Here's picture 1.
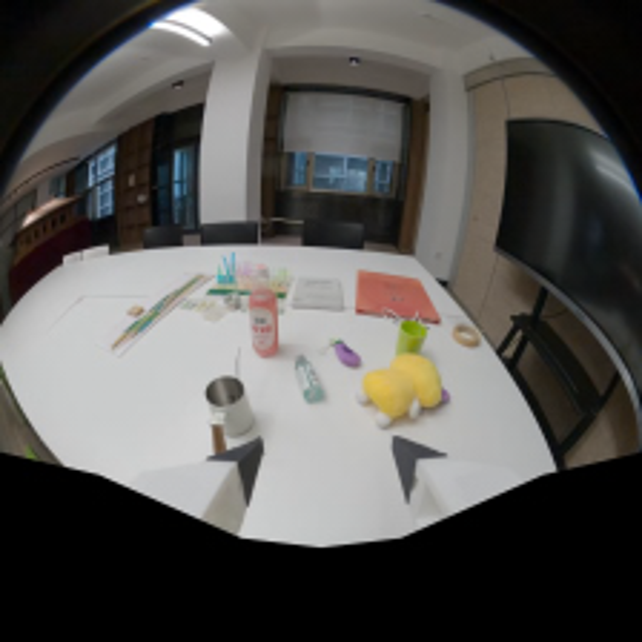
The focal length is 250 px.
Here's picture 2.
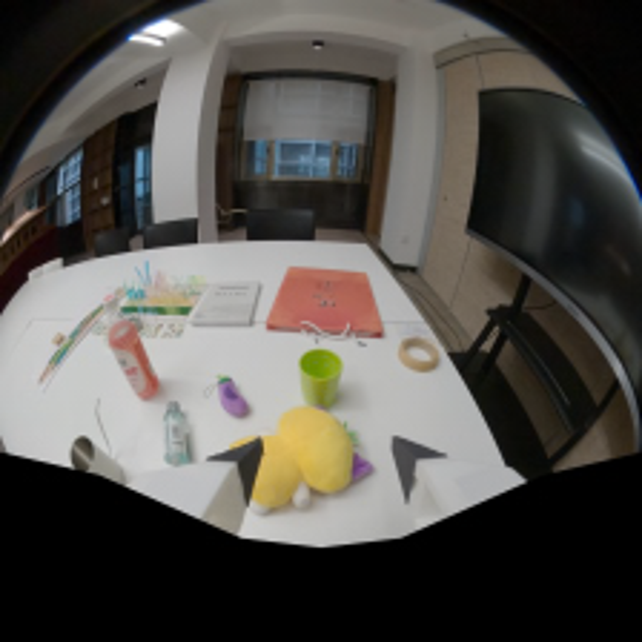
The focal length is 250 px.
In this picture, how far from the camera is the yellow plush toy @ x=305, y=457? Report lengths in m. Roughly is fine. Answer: about 0.28 meters
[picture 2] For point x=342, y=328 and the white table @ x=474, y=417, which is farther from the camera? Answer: point x=342, y=328
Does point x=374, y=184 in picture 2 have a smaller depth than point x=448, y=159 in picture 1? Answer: no
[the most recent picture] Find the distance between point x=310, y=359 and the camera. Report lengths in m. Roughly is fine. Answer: about 0.44 meters
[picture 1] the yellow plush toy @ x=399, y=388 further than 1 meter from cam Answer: no
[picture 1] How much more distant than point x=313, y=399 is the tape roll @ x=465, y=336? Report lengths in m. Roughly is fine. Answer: about 0.24 meters
